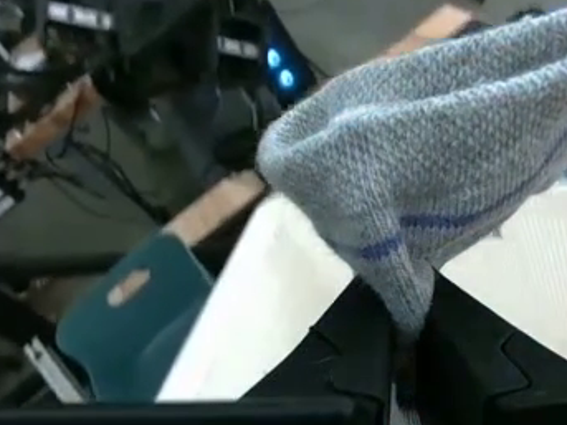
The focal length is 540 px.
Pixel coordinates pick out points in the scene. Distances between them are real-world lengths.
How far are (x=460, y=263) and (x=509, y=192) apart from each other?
0.326 meters

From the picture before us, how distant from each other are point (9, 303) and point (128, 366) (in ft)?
0.506

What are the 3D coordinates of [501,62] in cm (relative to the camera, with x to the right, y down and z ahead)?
(3.5, -2.4, 8.3)

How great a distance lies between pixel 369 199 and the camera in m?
0.081

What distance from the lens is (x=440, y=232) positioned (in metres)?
0.087

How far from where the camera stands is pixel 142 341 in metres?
0.728

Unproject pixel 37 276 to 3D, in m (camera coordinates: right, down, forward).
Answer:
(-0.282, 0.074, 0.669)

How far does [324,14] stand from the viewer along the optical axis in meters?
3.051

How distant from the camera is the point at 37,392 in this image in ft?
2.498

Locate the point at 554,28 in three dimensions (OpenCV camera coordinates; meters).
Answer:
(0.043, -0.029, 0.080)

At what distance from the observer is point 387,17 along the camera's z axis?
2.642 m

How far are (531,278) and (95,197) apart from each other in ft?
5.399

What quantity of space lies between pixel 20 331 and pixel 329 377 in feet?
2.342

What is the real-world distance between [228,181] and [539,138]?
822mm

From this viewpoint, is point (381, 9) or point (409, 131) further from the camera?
point (381, 9)

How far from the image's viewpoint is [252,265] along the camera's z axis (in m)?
0.417

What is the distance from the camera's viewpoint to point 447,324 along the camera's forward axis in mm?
75

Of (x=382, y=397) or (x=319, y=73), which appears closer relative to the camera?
(x=382, y=397)

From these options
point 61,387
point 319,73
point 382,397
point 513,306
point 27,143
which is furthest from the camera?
point 319,73

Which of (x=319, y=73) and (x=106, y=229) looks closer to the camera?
(x=106, y=229)

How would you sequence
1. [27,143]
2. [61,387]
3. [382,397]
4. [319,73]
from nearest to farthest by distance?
[382,397] < [61,387] < [27,143] < [319,73]

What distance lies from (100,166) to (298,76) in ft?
3.621

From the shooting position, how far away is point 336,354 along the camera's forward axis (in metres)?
0.068
